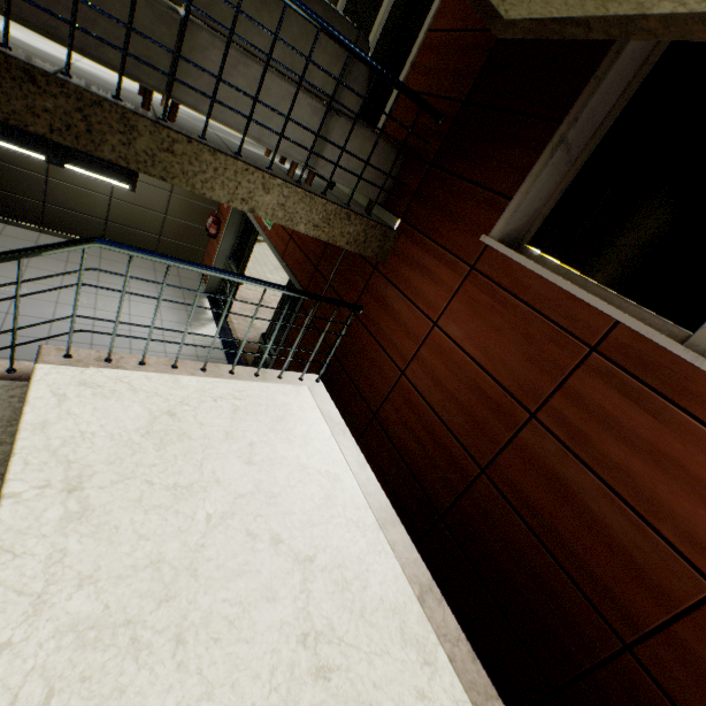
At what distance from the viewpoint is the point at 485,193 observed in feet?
8.77

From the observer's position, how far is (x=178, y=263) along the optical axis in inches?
102

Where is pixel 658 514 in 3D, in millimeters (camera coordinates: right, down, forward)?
(1400, 740, 1719)

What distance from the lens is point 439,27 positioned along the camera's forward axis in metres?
3.28

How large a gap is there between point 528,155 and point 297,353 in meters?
3.11

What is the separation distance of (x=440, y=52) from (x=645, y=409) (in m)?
3.32

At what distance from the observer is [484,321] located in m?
2.55

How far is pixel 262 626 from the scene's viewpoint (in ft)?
6.19

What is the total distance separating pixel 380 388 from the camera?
10.8 feet

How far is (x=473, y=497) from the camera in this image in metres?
2.45

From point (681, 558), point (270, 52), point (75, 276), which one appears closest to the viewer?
point (681, 558)

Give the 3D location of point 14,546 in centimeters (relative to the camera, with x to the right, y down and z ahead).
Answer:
(-155, 88, 167)

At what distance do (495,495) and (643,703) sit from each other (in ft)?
3.35

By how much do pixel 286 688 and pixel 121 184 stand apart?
8419mm

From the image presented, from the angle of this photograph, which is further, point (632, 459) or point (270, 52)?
point (270, 52)

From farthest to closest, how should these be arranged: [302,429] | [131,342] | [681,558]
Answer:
[131,342]
[302,429]
[681,558]

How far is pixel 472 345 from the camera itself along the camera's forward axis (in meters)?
2.61

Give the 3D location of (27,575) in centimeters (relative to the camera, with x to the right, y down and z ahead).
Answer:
(-144, 98, 161)

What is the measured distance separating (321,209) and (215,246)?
604cm

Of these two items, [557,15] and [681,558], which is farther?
[557,15]

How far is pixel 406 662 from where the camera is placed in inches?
81.7

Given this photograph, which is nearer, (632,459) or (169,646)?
(169,646)

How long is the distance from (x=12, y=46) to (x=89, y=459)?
7.78 feet
